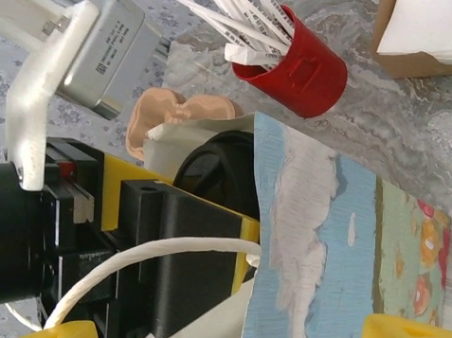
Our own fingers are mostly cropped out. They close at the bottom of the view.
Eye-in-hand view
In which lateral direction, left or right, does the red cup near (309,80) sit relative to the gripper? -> right
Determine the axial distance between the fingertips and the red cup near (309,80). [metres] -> approximately 0.375 metres
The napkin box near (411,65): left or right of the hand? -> right
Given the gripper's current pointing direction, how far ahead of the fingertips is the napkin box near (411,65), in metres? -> approximately 0.329 metres
